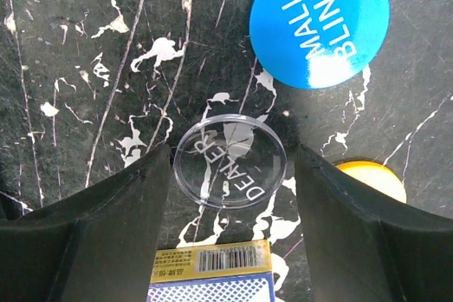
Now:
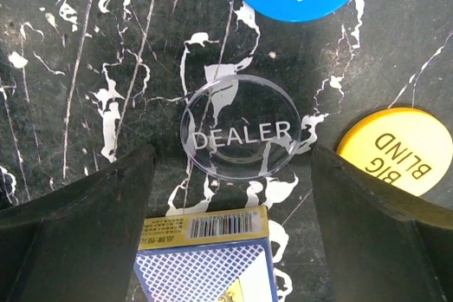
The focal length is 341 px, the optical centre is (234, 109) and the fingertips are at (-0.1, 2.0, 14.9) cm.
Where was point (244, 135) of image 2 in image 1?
[255, 181]
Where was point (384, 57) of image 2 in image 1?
[384, 118]
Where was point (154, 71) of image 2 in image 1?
[177, 123]
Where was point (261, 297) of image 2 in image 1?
out of view
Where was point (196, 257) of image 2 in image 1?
[204, 289]
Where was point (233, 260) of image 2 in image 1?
[238, 292]
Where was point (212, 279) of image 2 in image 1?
out of view
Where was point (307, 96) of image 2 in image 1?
[314, 149]
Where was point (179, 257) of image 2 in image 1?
[188, 289]
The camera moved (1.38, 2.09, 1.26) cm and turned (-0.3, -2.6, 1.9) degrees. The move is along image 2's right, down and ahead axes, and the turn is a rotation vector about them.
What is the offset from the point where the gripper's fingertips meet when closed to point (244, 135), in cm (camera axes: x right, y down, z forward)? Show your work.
Same point in image 1: (255, 181)
Lens distortion: small
With the camera's turn undone = (255, 181) rotated by (0.3, 2.6, -1.9) degrees = (273, 178)
Shift in y = 178 - 135 = 43 px
Pixels from centre = 178 - 109 = 69 px
Depth = (focal length × move down - pixels from centre × move ahead) / shift = (341 × 2.09 - 69 × 1.26) / 43 = (712.69 - 86.94) / 43 = 625.75 / 43 = 14.6 cm
Right of the camera = (x - centre x) × depth / focal length = (244 - 234) × 14.6 / 341 = 0.4 cm
Down from the camera = (y - centre y) × depth / focal length = (135 - 109) × 14.6 / 341 = 1.1 cm
Offset = (right, down, depth) - fingertips = (0.4, 1.1, 14.6) - (-0.1, 2.0, 14.9) = (0.5, -0.9, -0.3) cm
Would closing now pinch that exact spot? yes
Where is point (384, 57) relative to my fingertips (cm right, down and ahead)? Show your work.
Same point in image 1: (384, 118)
Lens distortion: small
With the camera's turn undone = (384, 118) rotated by (0.3, 2.6, -1.9) degrees = (403, 111)
Shift in y = 111 - 57 = 54 px
Pixels from centre = 111 - 109 = 2 px
Depth = (focal length × move down - pixels from centre × move ahead) / shift = (341 × 2.09 - 2 × 1.26) / 54 = (712.69 - 2.52) / 54 = 710.17 / 54 = 13.2 cm
Right of the camera = (x - centre x) × depth / focal length = (384 - 234) × 13.2 / 341 = 5.8 cm
Down from the camera = (y - centre y) × depth / focal length = (57 - 109) × 13.2 / 341 = -2.0 cm
Offset = (right, down, depth) - fingertips = (5.8, -2.0, 13.2) - (-0.1, 2.0, 14.9) = (5.9, -4.0, -1.7) cm
Would closing now pinch that exact spot? no
